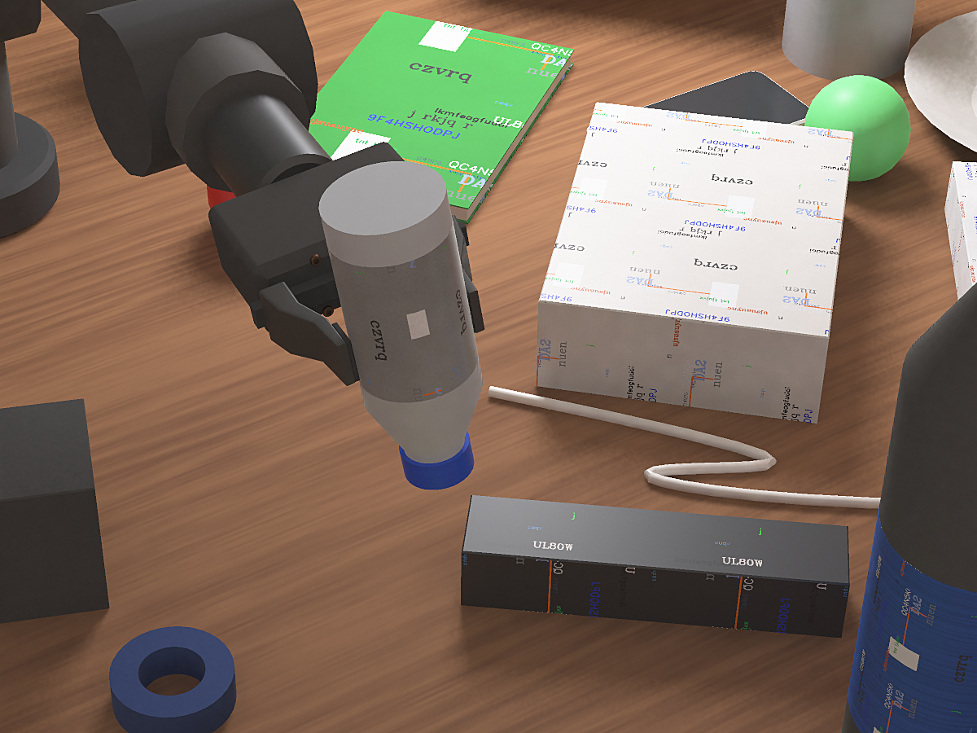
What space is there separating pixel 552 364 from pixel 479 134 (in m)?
0.25

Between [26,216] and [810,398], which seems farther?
[26,216]

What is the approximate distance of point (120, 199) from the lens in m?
1.43

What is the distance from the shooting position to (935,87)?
1519 mm

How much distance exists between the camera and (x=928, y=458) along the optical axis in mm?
918

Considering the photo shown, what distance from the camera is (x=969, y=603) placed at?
37.29 inches

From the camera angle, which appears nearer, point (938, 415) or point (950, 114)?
point (938, 415)

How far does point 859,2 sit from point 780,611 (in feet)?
1.76

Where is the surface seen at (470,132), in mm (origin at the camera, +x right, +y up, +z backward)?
(-12, 151, -1470)

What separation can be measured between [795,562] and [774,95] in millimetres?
484

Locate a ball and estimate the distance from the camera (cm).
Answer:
(867, 121), 140.9 cm

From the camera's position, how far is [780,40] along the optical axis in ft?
5.22

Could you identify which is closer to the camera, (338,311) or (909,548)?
(909,548)

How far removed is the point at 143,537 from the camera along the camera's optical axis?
3.891 feet

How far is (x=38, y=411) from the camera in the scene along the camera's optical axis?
1.14 metres

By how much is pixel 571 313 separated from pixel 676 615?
7.72 inches

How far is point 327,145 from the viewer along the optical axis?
1455mm

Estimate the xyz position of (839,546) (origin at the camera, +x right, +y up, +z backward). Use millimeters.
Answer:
(175, -89, -1134)

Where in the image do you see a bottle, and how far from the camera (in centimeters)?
(406, 313), 87.9 centimeters
